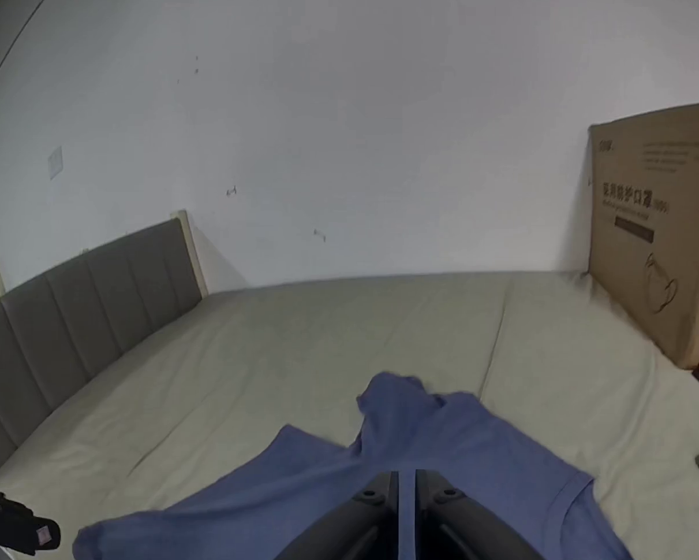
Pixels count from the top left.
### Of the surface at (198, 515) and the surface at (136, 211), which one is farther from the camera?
The surface at (136, 211)

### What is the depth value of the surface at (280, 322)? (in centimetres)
88.2 cm

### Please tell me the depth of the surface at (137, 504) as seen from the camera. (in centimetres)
33.9 cm

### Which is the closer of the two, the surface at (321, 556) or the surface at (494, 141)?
The surface at (321, 556)

